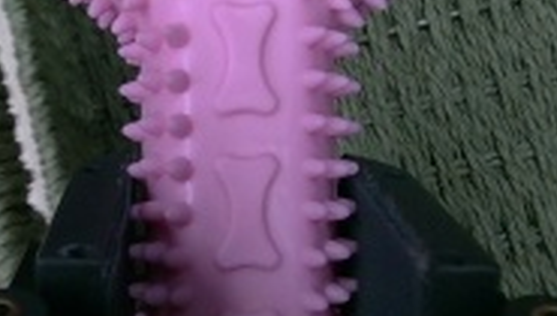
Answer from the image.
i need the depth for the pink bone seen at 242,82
7.4 centimeters

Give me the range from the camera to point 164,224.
7.6 centimeters

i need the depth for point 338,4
7.7 centimeters

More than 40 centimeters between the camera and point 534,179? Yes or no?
No

